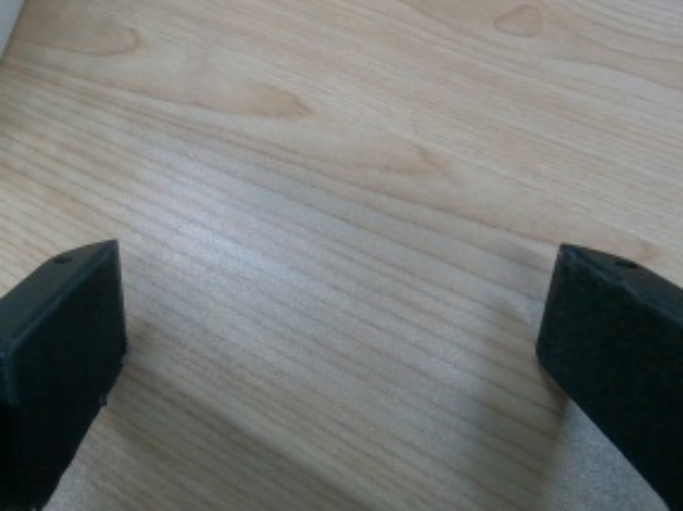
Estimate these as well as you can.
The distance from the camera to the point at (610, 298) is 80 mm.
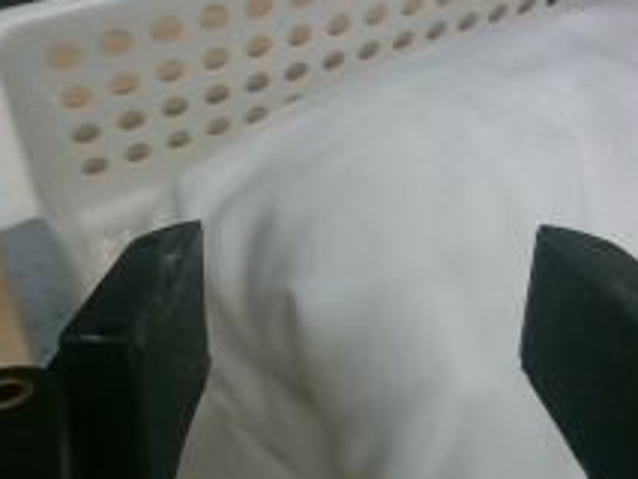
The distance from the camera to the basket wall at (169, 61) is 198 mm.
